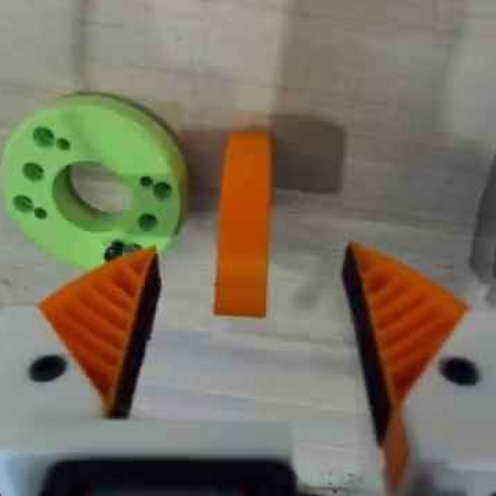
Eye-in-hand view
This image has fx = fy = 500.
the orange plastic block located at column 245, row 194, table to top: 8.9 centimetres
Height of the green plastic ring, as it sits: 2.1 centimetres
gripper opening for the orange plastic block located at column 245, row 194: 1.8 centimetres
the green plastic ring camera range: 24.0 centimetres
